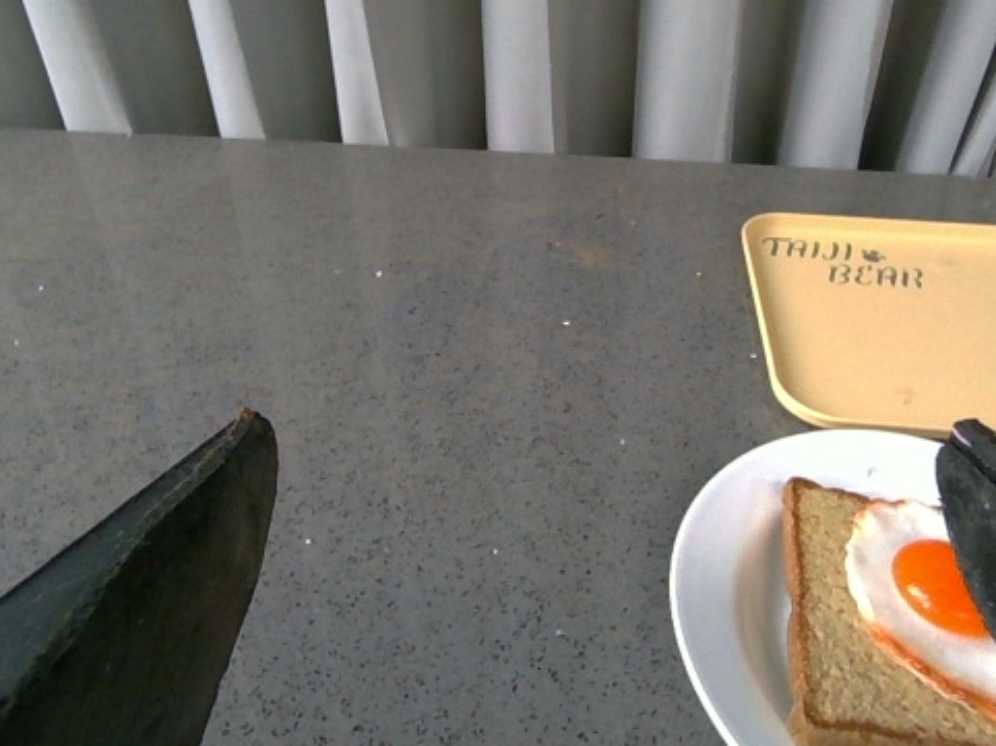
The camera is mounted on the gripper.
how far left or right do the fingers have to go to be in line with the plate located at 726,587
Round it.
7 centimetres to the right.
